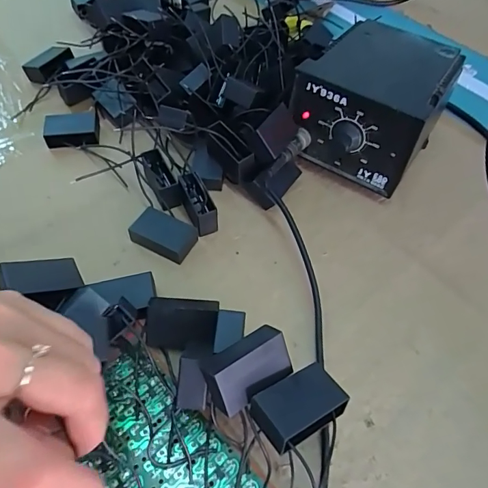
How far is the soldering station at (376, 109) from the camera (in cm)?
39.0
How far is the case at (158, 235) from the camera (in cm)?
34.2
